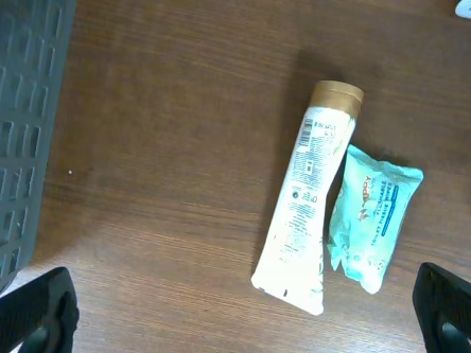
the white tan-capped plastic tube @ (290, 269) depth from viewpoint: 12.8 inches.
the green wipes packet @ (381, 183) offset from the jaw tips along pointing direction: 8.2 inches.
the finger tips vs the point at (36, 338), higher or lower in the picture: Higher.
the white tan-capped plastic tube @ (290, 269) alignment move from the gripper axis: Right: 1.6 inches, down: 6.3 inches.
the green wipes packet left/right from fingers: Right: 4.9 inches.
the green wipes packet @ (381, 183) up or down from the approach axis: Down.
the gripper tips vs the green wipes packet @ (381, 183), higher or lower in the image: Lower.
